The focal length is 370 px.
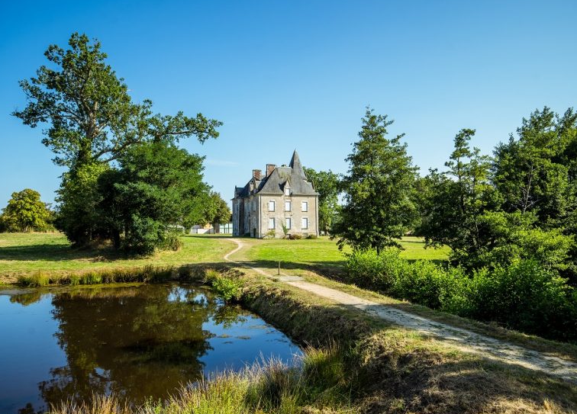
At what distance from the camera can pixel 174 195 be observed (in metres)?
27.1

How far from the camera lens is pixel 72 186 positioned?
27808 mm

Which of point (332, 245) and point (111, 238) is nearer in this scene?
point (111, 238)

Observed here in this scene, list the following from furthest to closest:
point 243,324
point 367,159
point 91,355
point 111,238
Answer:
1. point 111,238
2. point 367,159
3. point 243,324
4. point 91,355

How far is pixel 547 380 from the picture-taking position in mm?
5748

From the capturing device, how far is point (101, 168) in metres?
28.9

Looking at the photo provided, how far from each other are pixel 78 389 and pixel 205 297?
9761mm

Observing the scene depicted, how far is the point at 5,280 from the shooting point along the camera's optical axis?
19606 millimetres

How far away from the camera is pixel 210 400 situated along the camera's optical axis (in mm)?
5820

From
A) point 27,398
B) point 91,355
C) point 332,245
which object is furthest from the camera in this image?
point 332,245

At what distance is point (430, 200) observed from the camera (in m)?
17.3

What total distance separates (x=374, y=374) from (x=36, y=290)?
18.4 m

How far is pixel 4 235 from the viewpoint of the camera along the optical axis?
51777mm

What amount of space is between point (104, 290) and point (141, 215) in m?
9.33

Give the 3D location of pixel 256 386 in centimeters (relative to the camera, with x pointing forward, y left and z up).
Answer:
(669, 59, -328)

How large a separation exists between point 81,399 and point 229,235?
182ft

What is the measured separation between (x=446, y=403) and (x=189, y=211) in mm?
25302

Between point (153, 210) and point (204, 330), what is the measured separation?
17288 millimetres

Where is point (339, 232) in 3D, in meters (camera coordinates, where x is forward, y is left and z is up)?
(20.44, -2.85, -1.45)

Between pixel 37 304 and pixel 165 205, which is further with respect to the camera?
pixel 165 205

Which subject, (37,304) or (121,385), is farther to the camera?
(37,304)

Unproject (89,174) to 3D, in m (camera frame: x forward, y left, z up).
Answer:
(27.73, 15.00, 2.42)

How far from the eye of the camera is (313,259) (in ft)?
89.6
